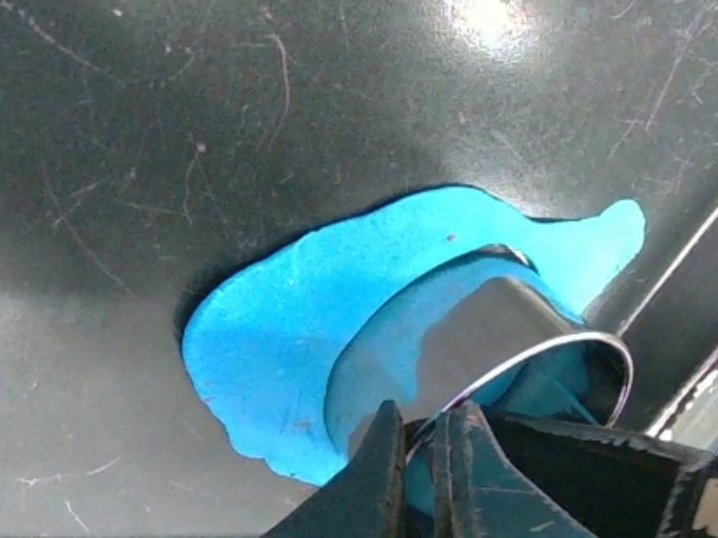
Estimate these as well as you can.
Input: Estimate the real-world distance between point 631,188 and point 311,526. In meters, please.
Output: roughly 0.140m
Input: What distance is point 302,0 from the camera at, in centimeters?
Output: roughly 12.2cm
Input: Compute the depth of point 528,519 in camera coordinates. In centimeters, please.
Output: roughly 8.8cm
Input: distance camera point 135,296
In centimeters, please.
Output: roughly 13.8cm
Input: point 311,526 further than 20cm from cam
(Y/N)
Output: N
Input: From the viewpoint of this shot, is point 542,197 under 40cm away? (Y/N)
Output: Y
